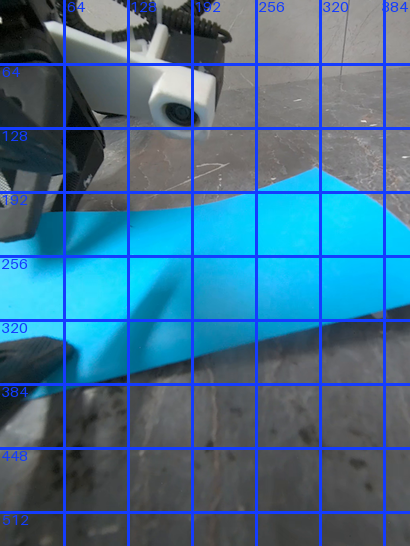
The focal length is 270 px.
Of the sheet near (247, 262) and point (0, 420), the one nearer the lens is point (0, 420).
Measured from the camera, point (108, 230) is 15 centimeters away.
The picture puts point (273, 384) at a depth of 8 centimeters.
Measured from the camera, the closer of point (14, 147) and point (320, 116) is point (14, 147).
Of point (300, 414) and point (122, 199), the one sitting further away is point (122, 199).
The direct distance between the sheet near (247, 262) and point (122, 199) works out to 11 centimeters.
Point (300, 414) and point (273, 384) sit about 1 centimeter from each other.
